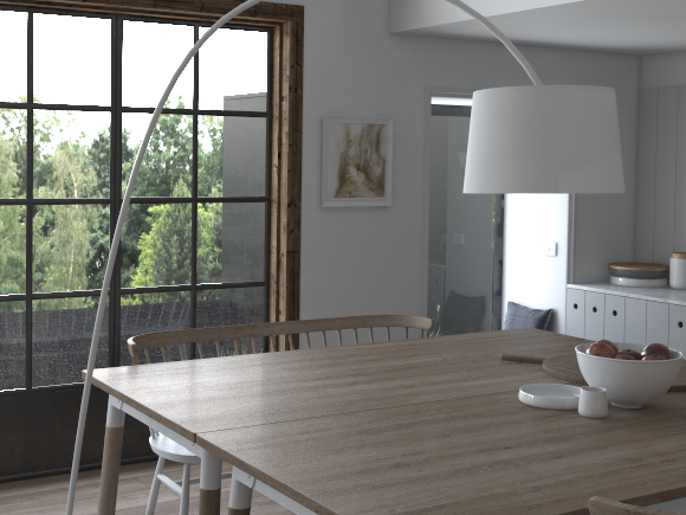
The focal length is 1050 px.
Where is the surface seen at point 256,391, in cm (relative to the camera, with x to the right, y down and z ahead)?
(-27, 42, 331)

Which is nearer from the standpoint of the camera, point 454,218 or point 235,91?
point 235,91

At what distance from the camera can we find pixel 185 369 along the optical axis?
11.9 feet

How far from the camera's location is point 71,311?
485 centimetres

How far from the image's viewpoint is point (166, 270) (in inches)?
200

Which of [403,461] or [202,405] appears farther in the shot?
[202,405]

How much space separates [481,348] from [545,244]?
2479 millimetres

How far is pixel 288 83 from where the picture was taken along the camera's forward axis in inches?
204

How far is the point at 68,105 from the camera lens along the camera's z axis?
4.74 meters

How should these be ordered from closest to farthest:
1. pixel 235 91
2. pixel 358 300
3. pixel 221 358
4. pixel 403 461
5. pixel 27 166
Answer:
pixel 403 461 < pixel 221 358 < pixel 27 166 < pixel 235 91 < pixel 358 300

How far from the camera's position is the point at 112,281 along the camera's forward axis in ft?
16.2

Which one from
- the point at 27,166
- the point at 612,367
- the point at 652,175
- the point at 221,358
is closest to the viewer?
the point at 612,367

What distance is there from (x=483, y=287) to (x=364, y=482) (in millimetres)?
4450

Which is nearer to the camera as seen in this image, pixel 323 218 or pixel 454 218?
pixel 323 218

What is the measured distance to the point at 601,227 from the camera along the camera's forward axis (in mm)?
6451

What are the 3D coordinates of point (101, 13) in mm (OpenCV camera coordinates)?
(-1130, -1134, 4782)

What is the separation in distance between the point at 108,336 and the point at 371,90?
1849 millimetres

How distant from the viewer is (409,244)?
5679 millimetres

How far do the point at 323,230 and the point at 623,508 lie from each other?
3404mm

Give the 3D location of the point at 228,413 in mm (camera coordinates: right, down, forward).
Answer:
(-326, 445, 3012)

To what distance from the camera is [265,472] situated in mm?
2461

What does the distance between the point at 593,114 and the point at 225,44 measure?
2742 mm

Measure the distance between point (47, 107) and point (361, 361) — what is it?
197 centimetres
